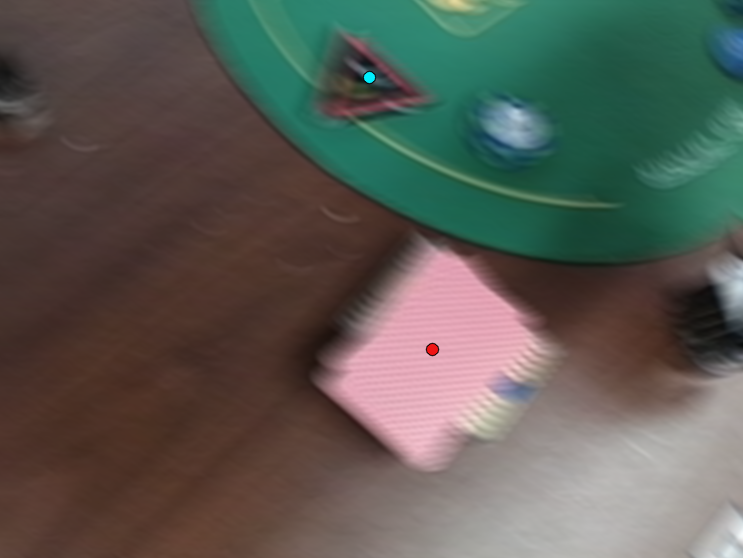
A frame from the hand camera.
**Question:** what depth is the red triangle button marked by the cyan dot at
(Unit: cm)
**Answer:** 41.7 cm.

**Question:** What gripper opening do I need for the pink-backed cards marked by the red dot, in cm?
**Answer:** 9.3 cm.

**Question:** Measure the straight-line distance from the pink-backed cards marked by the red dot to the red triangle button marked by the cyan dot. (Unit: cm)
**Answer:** 16.6 cm.

